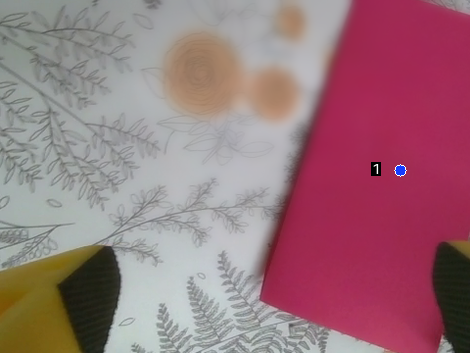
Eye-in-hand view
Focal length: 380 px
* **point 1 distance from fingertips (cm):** 13
